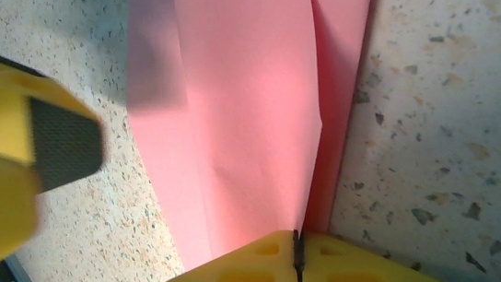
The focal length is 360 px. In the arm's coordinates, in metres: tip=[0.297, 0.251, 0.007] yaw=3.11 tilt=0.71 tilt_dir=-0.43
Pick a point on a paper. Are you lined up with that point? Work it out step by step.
Paper: pixel (249, 2)
Spot straight below the gripper: (305, 247)
Error right in the picture ≈ -0.012 m
Error up in the picture ≈ 0.063 m
Picture right, in the arm's axes = (cos(yaw), sin(yaw)) = (cos(3.11), sin(3.11)) = (-1.000, 0.032)
Picture up, in the arm's axes = (-sin(yaw), cos(yaw)) = (-0.032, -1.000)
Move = error right × picture right + error up × picture up = -0.012 × (-1.000, 0.032) + 0.063 × (-0.032, -1.000) = (0.010, -0.063) m
Target = tip + move = (0.297, 0.251) + (0.010, -0.063) = (0.307, 0.188) m
Distance to move = √(0.010² + (-0.063)²) = 0.064 m
Lined up (within 0.02 m)? 0.064 ≥ 0.02, so no
